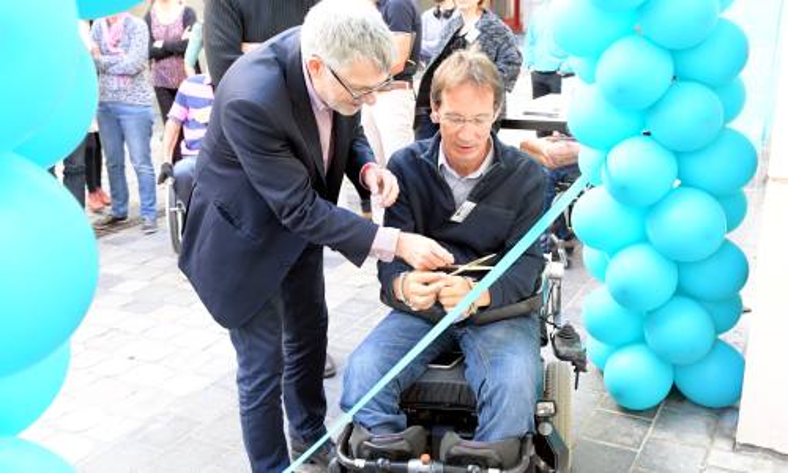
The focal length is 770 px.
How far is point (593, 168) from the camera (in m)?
2.896
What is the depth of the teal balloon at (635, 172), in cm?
261.5
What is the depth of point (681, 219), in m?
2.658
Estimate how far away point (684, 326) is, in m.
2.836
